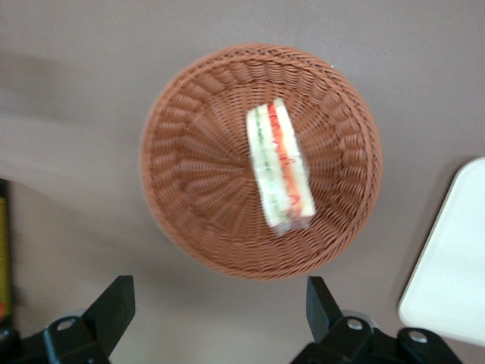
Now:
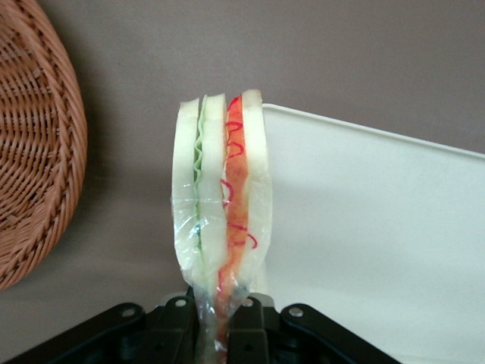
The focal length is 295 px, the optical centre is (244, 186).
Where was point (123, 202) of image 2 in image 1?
[368, 218]
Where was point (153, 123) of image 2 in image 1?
[399, 167]
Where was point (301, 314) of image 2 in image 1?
on the gripper
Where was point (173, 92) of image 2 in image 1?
[417, 147]
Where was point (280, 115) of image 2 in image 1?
out of view
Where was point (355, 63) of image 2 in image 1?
out of view
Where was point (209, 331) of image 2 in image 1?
moved
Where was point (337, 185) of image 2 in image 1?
out of view
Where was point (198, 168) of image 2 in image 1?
out of view
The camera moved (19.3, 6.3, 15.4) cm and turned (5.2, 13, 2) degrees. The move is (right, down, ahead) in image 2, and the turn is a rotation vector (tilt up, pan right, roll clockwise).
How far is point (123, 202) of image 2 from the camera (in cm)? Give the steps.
In image 1: (368, 218)
Lens distortion: small
With the camera's turn undone = (368, 218) rotated by (-5.2, -13, -2) degrees = (297, 240)
Parallax in x = 297 - 123 = 174 px
Pixels from centre = 297 - 244 = 53 px
Depth = (focal length * move right - pixels from centre * move ahead) / parallax = (295 * 19.3 - 53 * 15.4) / 174 = (5693.5 - 816.2) / 174 = 4877.3 / 174 = 28.0 cm
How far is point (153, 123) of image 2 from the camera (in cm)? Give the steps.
In image 1: (399, 167)
Lens distortion: small
With the camera's turn undone = (399, 167) rotated by (-5.2, -13, -2) degrees = (321, 191)
Parallax in x = 321 - 153 = 168 px
Pixels from centre = 321 - 244 = 77 px
Depth = (focal length * move right - pixels from centre * move ahead) / parallax = (295 * 19.3 - 77 * 15.4) / 168 = (5693.5 - 1185.8) / 168 = 4507.7 / 168 = 26.8 cm
